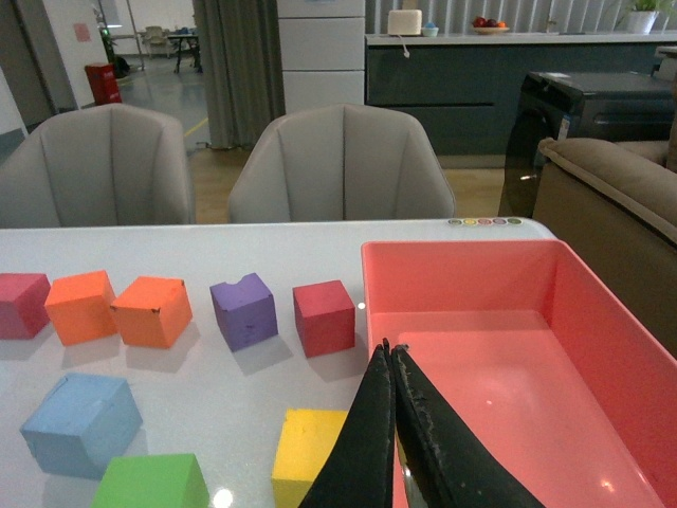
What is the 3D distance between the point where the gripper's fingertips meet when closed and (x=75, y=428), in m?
0.34

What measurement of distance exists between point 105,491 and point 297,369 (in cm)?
22.4

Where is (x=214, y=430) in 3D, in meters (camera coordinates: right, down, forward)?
(-0.122, 0.167, 0.408)

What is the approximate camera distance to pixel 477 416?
1.353 ft

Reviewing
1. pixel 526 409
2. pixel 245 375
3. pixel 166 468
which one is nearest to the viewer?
pixel 166 468

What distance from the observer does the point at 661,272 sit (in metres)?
1.03

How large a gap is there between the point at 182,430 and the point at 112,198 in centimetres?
76.5

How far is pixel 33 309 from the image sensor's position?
1.692 ft

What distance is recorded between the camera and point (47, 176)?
0.96 meters

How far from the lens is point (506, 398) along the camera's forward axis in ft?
1.41

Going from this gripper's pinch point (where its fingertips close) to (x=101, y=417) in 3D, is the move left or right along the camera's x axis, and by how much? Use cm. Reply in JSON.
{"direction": "left", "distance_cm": 20.7}

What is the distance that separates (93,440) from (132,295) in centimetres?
18.6

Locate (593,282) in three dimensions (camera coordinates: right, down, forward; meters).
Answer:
(0.265, 0.024, 0.435)

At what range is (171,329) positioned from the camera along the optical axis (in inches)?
19.86

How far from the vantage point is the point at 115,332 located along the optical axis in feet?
1.72

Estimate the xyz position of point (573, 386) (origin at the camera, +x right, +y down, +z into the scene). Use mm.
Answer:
(246, 134, 439)

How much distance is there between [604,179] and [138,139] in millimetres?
1295

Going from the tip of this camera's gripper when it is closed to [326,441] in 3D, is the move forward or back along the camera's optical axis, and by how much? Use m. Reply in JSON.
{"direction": "forward", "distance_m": 0.219}

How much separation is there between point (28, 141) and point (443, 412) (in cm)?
117.4

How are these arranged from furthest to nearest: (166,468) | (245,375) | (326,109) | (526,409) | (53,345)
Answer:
1. (326,109)
2. (53,345)
3. (245,375)
4. (526,409)
5. (166,468)

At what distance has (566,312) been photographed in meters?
0.48

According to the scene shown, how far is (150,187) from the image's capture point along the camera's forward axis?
3.123ft

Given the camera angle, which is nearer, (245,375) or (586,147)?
(245,375)

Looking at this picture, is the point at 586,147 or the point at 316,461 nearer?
the point at 316,461

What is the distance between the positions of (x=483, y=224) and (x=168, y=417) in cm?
61.5

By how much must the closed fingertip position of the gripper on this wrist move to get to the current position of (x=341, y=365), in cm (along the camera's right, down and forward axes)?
(-0.6, 9.9, 37.9)

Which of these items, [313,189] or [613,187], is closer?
[313,189]
